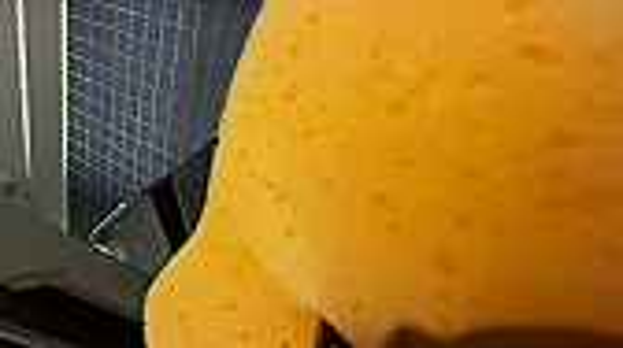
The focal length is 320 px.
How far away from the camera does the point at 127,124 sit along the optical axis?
0.85 meters

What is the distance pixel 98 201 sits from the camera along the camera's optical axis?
1004 mm

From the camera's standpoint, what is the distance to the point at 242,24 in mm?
642

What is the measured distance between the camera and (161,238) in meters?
0.49

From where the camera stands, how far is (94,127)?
0.92 m

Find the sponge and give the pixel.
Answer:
(417, 168)

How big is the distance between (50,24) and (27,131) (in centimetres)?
30.4

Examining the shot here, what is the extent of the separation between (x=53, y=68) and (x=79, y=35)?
0.443ft

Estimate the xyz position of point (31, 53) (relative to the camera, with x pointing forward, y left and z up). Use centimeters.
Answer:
(84.9, 71.7, 32.7)

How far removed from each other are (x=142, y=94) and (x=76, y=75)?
272mm

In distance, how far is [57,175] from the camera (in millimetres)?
1033

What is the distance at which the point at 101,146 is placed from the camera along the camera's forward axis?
92.7cm

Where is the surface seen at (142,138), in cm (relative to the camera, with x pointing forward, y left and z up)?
(84.2, 41.7, 9.9)

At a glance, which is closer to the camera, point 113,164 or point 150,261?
point 150,261

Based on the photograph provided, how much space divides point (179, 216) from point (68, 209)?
85.0cm

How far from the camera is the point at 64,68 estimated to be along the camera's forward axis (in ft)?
3.02

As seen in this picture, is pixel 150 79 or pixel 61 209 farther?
pixel 61 209
